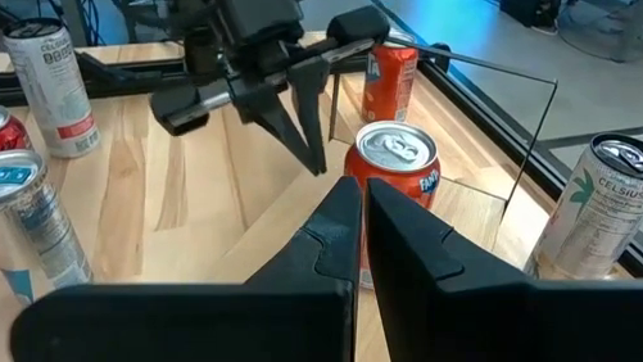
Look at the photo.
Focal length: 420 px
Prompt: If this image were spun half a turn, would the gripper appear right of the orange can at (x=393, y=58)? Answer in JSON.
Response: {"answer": "yes"}

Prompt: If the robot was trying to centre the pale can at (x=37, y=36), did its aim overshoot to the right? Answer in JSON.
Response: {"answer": "yes"}

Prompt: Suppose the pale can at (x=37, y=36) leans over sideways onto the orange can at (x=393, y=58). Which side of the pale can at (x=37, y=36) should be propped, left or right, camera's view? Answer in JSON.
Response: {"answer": "right"}

